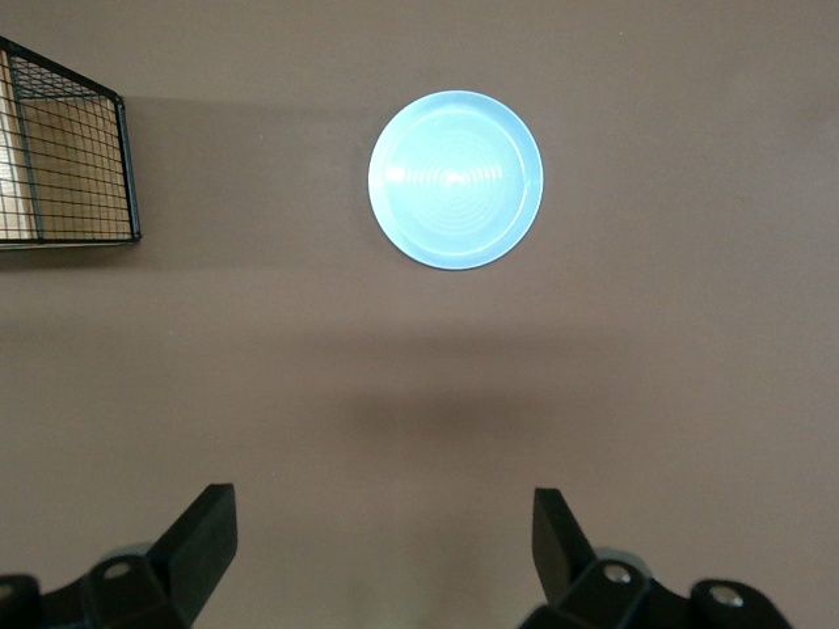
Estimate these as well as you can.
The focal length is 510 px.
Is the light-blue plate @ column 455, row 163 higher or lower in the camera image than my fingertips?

Higher.

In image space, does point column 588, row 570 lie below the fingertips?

Yes.

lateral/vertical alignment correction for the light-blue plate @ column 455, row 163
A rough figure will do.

Right 5 cm; up 18 cm.

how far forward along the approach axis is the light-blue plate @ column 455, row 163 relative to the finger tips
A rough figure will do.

About 41 cm.

